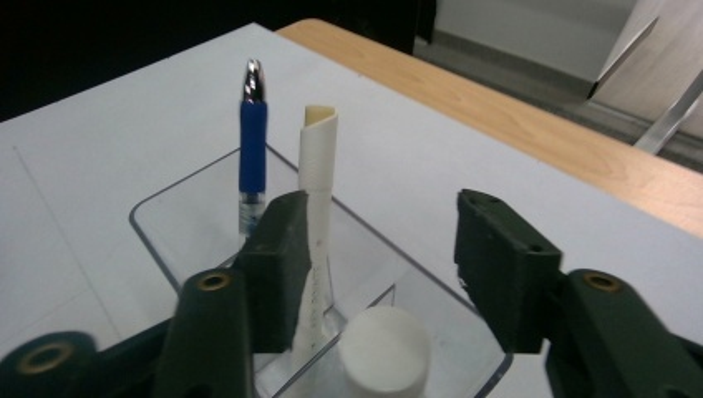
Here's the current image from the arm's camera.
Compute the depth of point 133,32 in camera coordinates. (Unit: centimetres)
52.9 centimetres, roughly.
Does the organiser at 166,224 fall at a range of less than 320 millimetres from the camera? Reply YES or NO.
YES.
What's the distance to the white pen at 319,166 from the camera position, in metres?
Depth: 0.124 metres.
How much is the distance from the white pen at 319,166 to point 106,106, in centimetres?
roughly 34.5 centimetres
